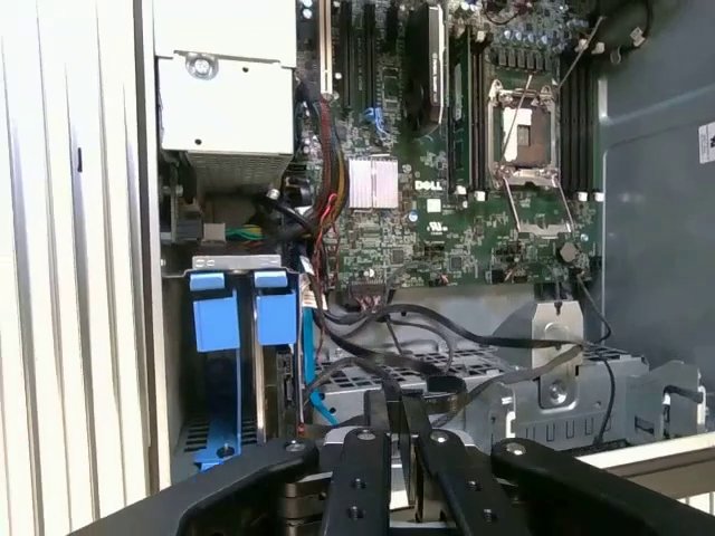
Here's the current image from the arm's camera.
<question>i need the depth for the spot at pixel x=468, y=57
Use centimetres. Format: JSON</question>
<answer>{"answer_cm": 37.7}</answer>
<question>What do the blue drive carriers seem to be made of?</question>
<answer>They seem to be made of plastic.</answer>
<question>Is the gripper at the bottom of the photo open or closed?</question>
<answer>The gripper looks closed, with its fingers close together.</answer>
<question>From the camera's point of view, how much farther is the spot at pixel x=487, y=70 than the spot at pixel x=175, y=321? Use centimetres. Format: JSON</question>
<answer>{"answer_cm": 16.0}</answer>
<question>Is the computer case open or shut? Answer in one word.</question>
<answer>Open</answer>
